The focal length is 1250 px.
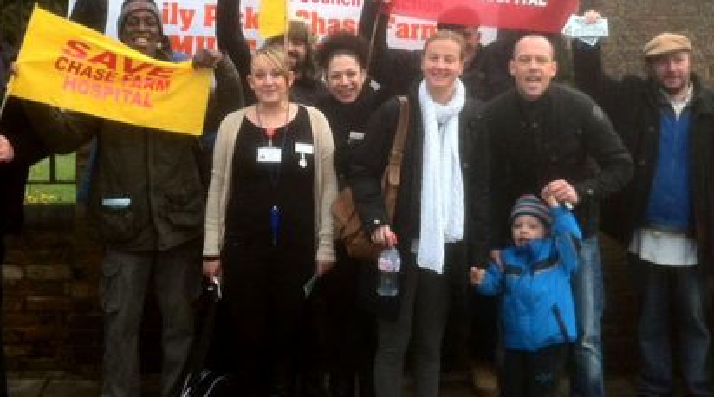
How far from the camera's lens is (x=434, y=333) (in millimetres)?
5085

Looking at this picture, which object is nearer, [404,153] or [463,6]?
[404,153]

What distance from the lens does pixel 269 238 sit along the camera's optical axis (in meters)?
5.05

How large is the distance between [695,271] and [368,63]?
1.78m

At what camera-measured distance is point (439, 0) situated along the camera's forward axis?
5954mm

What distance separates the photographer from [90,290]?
21.0 feet

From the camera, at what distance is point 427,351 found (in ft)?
16.6

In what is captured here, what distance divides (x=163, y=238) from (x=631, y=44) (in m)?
2.76

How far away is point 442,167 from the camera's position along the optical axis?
16.3 feet

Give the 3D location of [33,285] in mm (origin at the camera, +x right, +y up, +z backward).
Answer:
(-1656, -444, -6430)

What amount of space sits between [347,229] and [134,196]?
3.26 ft

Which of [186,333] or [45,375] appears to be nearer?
[186,333]

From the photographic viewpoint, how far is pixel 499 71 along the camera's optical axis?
602 cm

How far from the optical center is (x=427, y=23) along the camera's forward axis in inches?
245

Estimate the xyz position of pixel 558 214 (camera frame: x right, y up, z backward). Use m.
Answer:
(0.82, -0.06, -5.10)

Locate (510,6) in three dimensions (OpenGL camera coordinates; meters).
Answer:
(0.74, 0.93, -6.05)

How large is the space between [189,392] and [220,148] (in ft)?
3.31

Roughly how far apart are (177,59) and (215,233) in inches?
38.8

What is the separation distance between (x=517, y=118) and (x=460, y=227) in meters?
0.62

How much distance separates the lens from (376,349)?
516 cm
